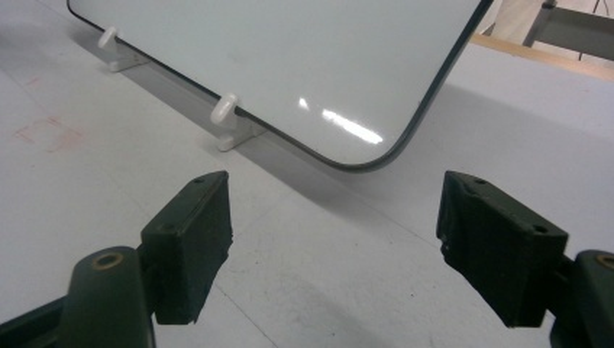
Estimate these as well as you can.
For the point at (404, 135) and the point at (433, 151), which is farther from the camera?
The point at (433, 151).
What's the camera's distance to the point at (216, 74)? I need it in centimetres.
22.3 cm.
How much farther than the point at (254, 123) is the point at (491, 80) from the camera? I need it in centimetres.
8.4 cm.
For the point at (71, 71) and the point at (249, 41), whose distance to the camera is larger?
The point at (71, 71).
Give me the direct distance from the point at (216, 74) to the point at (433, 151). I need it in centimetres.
16.9 cm.
